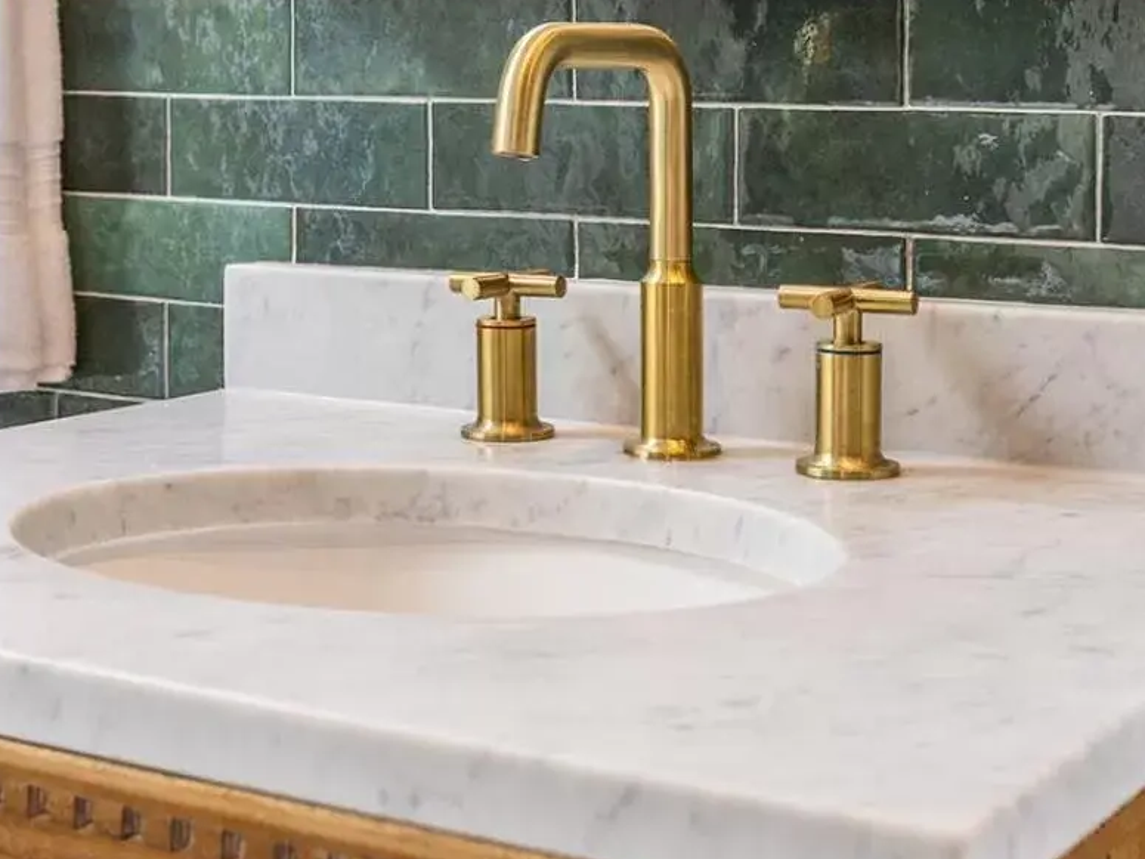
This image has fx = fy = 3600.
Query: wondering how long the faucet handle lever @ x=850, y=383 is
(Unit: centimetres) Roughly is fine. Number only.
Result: 9
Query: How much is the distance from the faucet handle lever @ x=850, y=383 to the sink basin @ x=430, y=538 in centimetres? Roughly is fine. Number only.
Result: 21
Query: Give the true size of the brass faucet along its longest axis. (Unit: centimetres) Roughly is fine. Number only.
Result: 21
